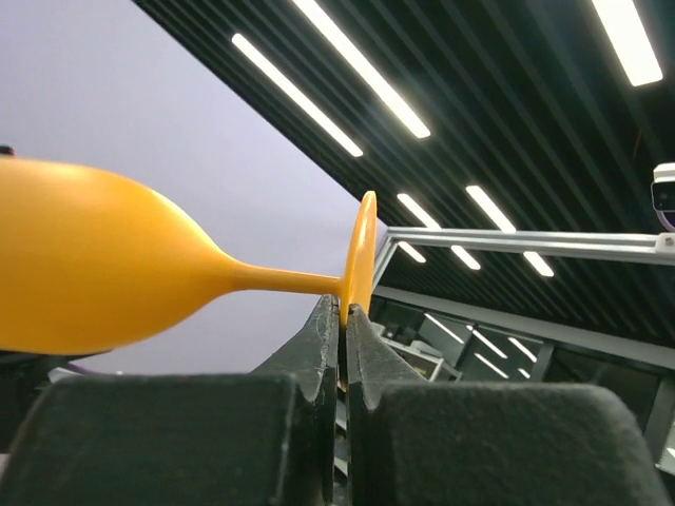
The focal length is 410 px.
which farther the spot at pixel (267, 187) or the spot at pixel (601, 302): spot at pixel (601, 302)
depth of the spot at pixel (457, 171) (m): 2.79
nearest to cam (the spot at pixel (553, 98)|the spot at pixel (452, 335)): spot at pixel (553, 98)
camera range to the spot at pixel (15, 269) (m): 0.13
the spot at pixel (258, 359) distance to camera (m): 0.89
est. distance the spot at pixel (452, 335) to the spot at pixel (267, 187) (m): 4.17
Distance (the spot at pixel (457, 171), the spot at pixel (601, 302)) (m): 1.75
